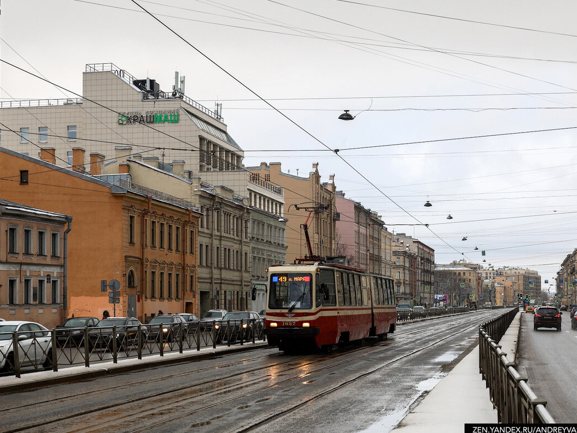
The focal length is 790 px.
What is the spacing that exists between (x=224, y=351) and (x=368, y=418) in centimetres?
1769

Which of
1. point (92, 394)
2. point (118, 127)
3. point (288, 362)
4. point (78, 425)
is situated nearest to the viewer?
point (78, 425)

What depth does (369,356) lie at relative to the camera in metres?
27.6

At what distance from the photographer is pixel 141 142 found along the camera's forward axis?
71.1m

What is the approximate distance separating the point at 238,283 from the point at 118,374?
162 feet

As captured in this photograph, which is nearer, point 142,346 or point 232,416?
point 232,416

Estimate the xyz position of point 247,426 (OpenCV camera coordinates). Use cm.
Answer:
(-61, 307, 1166)

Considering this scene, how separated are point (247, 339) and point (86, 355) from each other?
14.4 meters

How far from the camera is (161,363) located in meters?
24.6

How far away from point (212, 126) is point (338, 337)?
169 feet

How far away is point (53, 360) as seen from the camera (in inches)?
813

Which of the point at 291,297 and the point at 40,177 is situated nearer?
the point at 291,297

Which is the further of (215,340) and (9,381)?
(215,340)

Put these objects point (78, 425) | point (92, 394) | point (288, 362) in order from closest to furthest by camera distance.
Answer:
1. point (78, 425)
2. point (92, 394)
3. point (288, 362)

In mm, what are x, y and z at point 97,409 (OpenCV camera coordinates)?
(-3300, 3318, 13692)

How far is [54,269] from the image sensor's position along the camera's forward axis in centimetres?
4423

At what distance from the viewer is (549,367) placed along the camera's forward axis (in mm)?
22844

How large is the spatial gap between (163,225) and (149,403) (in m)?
41.0

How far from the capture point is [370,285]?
120 feet

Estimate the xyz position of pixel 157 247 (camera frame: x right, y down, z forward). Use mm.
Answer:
(-8842, 2080, 53642)

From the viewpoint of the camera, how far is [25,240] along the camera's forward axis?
4191cm

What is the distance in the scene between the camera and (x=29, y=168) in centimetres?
4969

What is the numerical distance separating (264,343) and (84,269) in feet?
59.6
